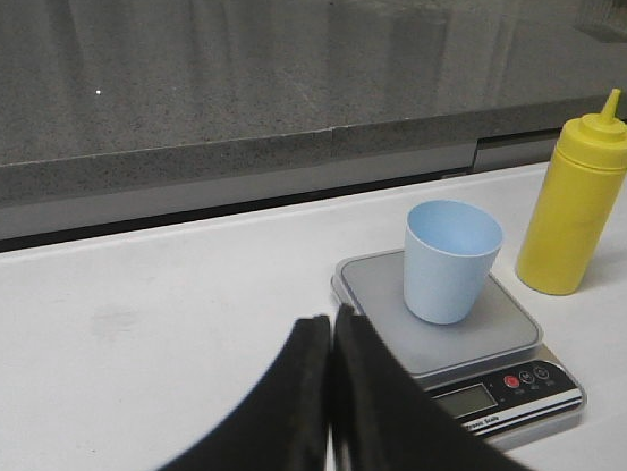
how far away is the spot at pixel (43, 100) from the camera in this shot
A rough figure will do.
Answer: approximately 63 cm
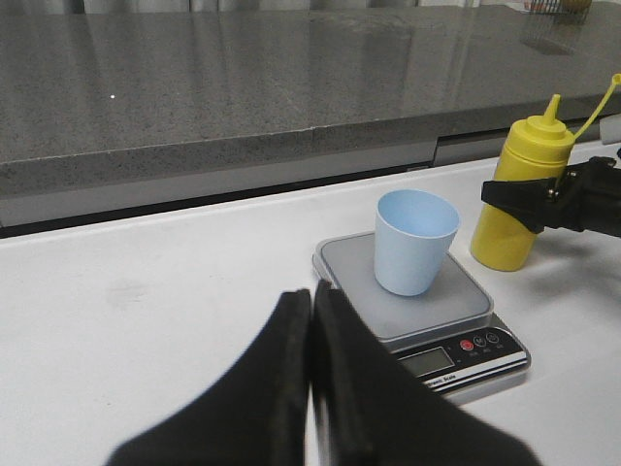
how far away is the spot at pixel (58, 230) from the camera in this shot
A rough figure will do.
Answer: approximately 56 cm
